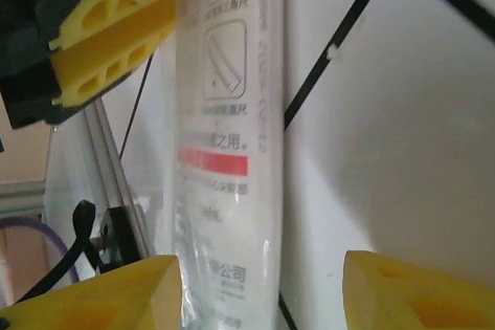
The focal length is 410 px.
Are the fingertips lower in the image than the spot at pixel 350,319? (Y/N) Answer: N.
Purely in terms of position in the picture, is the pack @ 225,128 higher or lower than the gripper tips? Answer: Higher.
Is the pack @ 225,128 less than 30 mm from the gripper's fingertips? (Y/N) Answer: N.
